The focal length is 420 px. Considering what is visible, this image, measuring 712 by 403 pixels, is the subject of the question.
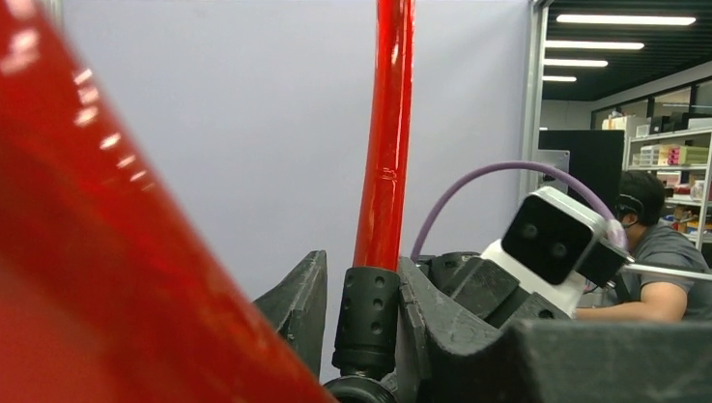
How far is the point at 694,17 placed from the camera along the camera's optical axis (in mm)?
3568

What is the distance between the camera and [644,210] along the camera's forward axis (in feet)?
4.547

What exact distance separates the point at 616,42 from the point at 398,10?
492.3 centimetres

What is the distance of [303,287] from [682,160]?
17.928 feet

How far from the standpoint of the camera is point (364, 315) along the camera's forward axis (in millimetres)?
115

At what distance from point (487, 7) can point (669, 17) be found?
12.752ft

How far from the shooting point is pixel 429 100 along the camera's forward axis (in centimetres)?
84.1

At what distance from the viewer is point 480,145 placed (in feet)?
2.754

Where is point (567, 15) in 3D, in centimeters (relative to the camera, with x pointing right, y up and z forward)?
(184.3, 161.5, 359.8)

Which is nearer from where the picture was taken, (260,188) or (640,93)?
(260,188)

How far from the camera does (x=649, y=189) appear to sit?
4.503ft

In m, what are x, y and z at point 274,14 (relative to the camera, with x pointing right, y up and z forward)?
(-0.167, 0.385, 0.870)

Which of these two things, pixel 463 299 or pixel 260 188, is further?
pixel 260 188

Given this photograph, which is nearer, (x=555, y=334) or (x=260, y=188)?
(x=555, y=334)

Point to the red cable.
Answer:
[385,121]

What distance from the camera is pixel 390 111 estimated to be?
0.131 metres

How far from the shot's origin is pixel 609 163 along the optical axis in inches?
33.93

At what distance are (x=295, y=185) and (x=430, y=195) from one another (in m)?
0.284

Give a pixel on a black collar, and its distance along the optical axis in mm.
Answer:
[370,309], 116 mm
